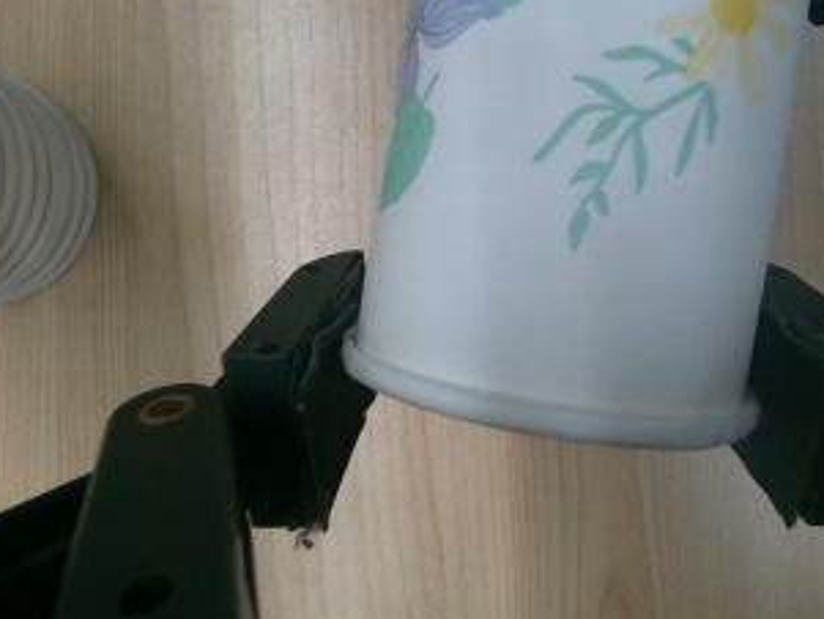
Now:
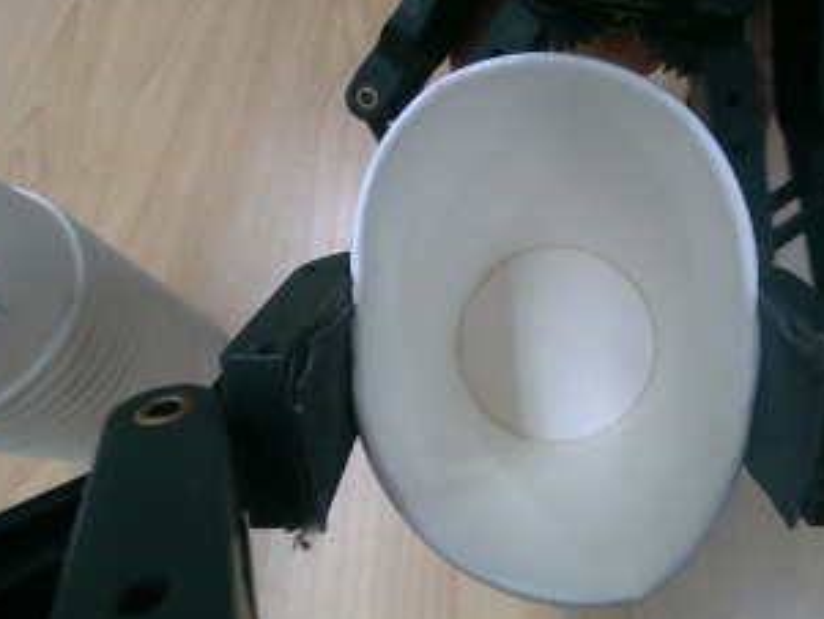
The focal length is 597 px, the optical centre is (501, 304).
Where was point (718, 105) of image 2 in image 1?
moved
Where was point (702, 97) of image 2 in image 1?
moved
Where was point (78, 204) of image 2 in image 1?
out of view
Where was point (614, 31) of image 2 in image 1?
moved
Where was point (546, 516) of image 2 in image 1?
[485, 355]
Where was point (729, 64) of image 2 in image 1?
moved
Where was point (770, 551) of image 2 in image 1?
hidden
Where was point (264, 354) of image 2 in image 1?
on the gripper
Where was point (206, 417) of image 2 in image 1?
on the gripper
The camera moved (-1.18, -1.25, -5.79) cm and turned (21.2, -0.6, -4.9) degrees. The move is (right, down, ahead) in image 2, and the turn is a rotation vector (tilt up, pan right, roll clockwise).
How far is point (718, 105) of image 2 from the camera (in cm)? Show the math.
In image 1: it moved, so can't triangulate
Depth ≈ 12.7 cm
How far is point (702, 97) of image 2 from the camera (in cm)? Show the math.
In image 1: it moved, so can't triangulate
Depth ≈ 13.0 cm
